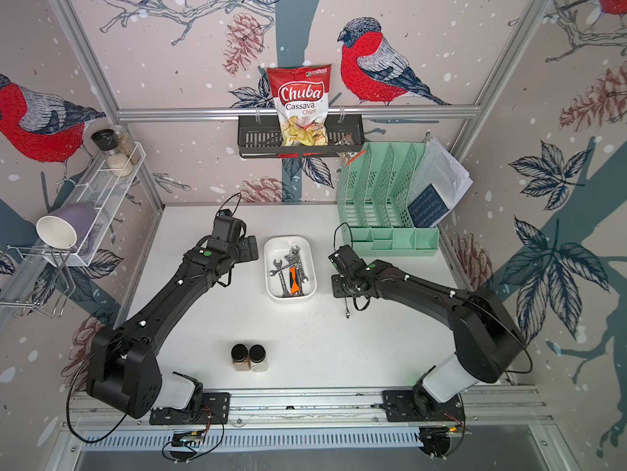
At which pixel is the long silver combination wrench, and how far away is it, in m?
(285, 294), 0.962 m
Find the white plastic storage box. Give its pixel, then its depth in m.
(290, 263), 1.025 m
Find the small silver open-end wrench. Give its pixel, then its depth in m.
(274, 272), 1.005 m
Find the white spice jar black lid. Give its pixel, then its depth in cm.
(258, 357), 73.2 cm
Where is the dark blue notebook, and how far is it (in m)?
(429, 206), 1.040 m
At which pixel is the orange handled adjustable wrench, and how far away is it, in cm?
(295, 287), 96.7 cm
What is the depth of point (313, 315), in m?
0.918
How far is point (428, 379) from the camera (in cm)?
63.0
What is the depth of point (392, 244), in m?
1.030
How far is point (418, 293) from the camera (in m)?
0.543
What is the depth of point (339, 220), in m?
1.174
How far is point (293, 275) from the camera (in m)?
0.991
